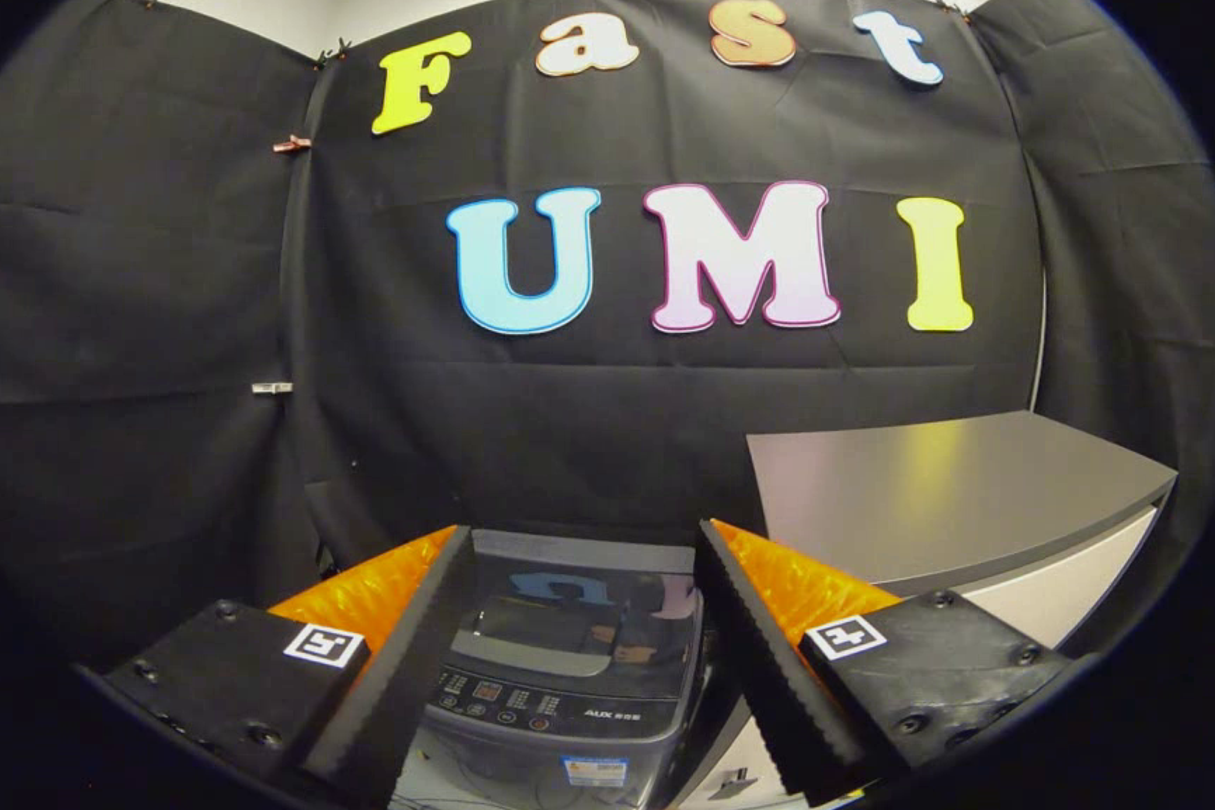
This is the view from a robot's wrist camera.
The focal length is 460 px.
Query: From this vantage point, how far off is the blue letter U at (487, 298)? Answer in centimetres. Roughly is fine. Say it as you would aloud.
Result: eighty-eight centimetres
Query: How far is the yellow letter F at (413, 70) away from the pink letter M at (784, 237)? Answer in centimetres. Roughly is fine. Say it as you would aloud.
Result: one hundred one centimetres
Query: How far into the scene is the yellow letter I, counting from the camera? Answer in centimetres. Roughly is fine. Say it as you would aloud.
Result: seventy centimetres
